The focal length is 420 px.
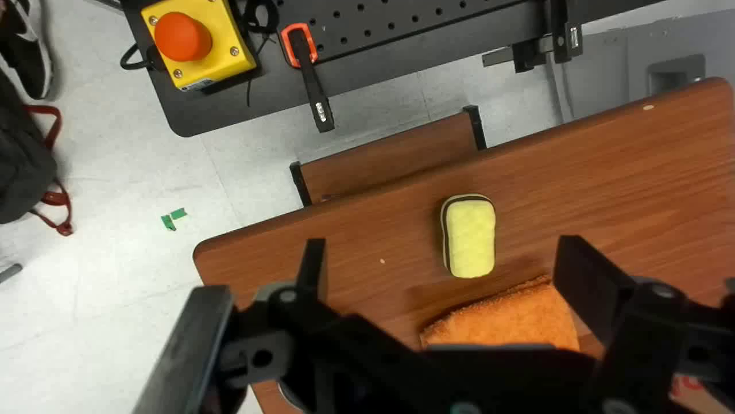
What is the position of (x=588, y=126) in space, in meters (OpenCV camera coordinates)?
(0.230, -0.085, 0.439)

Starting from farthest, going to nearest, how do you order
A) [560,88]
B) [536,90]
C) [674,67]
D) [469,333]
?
[536,90] > [560,88] > [674,67] > [469,333]

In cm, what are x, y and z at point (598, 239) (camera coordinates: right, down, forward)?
(25.8, 3.5, 47.1)

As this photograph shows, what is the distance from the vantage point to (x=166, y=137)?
1.125 meters

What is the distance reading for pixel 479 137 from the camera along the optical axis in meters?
1.140

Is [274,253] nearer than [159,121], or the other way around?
[274,253]

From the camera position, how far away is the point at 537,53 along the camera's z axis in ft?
1.501

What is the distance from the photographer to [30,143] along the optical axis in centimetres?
103.8

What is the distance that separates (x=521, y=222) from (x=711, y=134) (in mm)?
220

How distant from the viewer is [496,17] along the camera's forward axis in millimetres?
442

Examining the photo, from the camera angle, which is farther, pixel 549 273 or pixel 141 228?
pixel 141 228

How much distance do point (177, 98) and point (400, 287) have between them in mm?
313

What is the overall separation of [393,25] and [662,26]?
717mm

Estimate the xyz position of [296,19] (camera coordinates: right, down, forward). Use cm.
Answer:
(-7.2, -18.8, 42.0)

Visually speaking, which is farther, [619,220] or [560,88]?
[560,88]

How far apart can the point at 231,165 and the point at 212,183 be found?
0.247ft

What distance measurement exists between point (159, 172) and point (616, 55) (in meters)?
1.165

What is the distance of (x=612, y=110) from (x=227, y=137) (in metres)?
0.945

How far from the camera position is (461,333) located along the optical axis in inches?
17.99

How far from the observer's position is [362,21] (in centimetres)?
42.7

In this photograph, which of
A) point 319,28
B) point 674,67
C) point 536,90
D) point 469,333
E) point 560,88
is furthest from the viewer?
point 536,90

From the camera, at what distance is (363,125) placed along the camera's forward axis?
3.797 ft

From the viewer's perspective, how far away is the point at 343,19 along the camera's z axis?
0.424 metres
